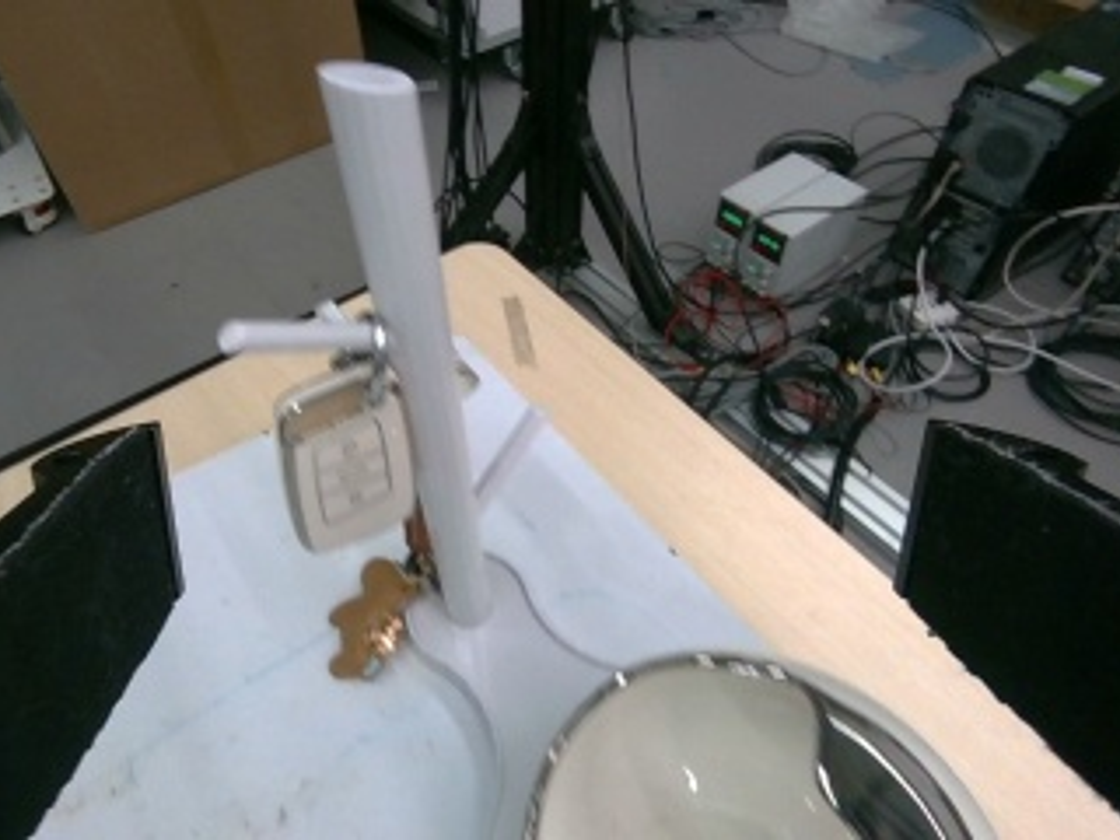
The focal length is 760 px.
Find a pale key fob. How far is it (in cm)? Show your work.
Pixel: (337, 418)
Edge pixels: (285, 468), (409, 443)
Size in pixels = √((409 - 285)² + (468 - 443)²) = 126 px
Actual size ≈ 3.7 cm
Distance from the camera = focal length · actual size / size in pixels = 760 · 3.7 / 126 = 22.3 cm
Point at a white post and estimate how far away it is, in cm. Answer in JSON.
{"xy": [369, 96], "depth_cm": 15.6}
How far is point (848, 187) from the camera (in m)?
1.326
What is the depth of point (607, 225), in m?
1.267
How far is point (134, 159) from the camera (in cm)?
165.2
